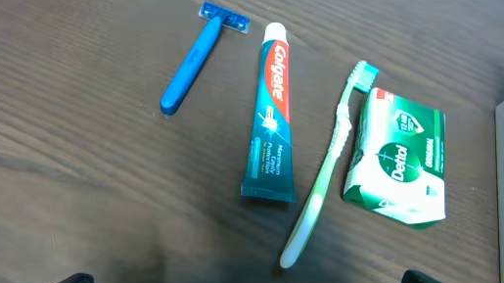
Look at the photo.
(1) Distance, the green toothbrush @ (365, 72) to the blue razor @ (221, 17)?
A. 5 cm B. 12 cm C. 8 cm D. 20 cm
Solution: B
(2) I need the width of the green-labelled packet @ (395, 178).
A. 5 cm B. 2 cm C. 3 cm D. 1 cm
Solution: A
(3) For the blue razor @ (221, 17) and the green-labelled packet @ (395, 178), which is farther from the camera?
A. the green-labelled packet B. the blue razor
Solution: B
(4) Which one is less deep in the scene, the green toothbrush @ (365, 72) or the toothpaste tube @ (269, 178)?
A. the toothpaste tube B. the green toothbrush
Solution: A
